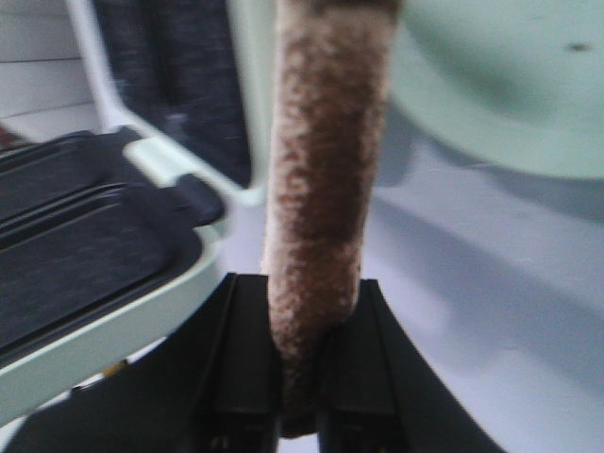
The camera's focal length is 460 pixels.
Which one is farther, camera-wise: pixel (524, 112) or pixel (381, 165)? Tell me briefly. Answer: Pixel (381, 165).
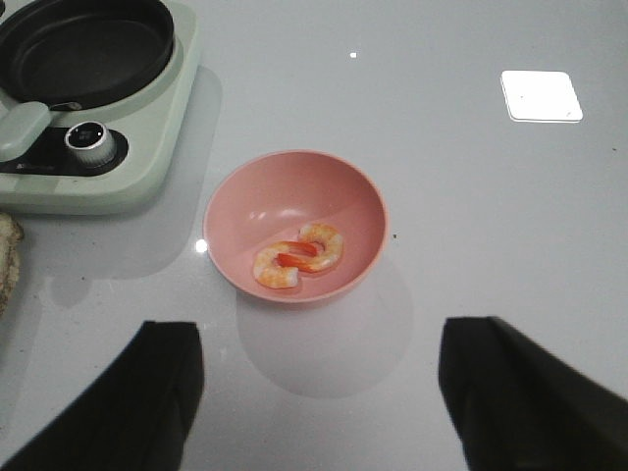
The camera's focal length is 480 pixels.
Which one is farther, camera-wise: pixel (350, 300) or pixel (593, 144)? Tell me briefly. Answer: Pixel (593, 144).
